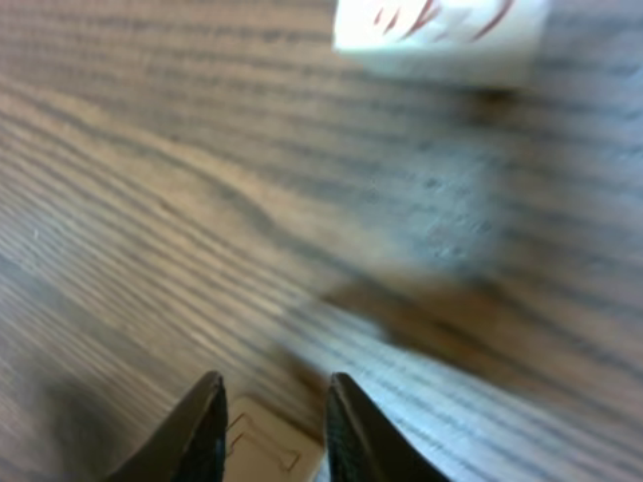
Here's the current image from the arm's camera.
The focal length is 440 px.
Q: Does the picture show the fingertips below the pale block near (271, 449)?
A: Nope.
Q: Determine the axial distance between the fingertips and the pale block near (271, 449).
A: About 0.018 m, forward only.
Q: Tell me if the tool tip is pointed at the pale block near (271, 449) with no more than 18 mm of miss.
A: Nope.
